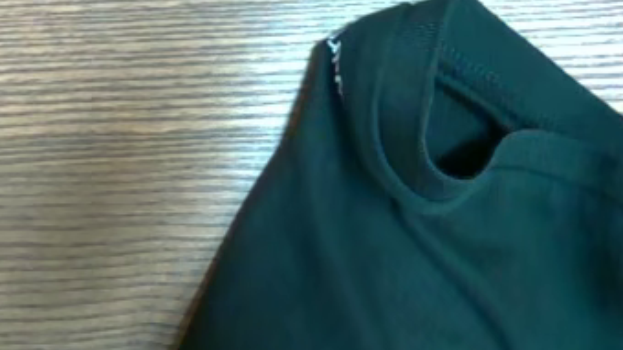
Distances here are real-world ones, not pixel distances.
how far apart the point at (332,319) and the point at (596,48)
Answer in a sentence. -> Measured in 3D, the distance from the point at (332,319) to the point at (596,48) is 12.9 cm.
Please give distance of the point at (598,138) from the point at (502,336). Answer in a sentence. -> A string stretched from the point at (598,138) to the point at (502,336) would measure 7.4 cm.
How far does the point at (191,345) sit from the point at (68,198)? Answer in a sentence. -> The point at (191,345) lies at a distance from the point at (68,198) of about 6.7 cm.
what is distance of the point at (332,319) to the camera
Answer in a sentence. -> From where the picture was taken, the point at (332,319) is about 20.5 cm away.
